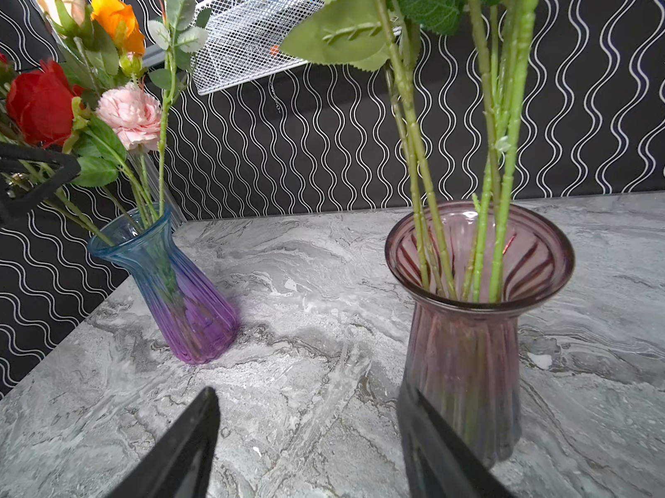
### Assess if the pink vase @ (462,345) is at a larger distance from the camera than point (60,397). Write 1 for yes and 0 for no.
0

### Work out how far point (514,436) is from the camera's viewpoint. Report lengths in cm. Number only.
25.2

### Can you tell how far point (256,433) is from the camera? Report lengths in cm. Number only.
32.9

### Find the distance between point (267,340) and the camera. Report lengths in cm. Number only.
42.6

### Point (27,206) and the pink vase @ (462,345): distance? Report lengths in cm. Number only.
35.2

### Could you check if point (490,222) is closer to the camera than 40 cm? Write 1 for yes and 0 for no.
1

